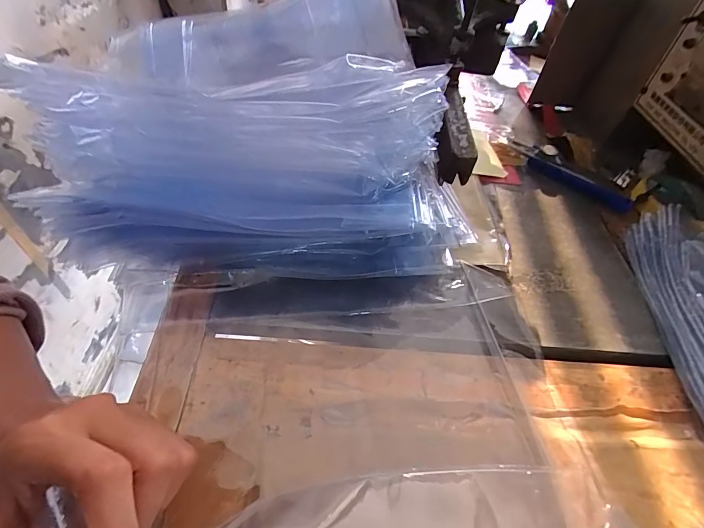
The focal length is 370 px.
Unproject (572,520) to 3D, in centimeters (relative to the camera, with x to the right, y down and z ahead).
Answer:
(13.4, 15.5, 22.1)

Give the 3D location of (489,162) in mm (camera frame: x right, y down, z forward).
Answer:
(170, -126, 453)

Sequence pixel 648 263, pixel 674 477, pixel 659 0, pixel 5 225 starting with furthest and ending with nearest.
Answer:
1. pixel 5 225
2. pixel 659 0
3. pixel 648 263
4. pixel 674 477

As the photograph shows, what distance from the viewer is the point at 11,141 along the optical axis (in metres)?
0.672

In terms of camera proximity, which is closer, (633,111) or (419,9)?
(419,9)

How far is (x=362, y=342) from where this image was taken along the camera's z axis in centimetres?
29.0

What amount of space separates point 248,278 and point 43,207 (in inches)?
5.78

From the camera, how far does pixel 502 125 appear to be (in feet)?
1.717

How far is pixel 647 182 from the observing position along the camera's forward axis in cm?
44.5

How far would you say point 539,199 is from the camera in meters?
0.425

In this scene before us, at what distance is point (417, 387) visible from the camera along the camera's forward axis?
274 mm

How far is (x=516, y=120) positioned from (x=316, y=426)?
502 mm

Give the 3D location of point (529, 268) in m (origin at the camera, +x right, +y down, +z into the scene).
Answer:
(0.173, 0.004, 0.357)

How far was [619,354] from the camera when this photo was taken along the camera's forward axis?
30.8 centimetres

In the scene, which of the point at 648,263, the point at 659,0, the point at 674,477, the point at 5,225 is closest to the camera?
the point at 674,477

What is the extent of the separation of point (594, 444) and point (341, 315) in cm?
20.1

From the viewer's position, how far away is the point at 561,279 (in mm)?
352

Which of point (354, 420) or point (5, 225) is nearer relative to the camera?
point (354, 420)

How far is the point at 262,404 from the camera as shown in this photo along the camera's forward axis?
0.252 m

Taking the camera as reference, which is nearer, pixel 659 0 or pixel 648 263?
pixel 648 263

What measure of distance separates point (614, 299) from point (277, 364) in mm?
313

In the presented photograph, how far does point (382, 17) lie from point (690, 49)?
317 millimetres

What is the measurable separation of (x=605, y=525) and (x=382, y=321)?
0.617 feet
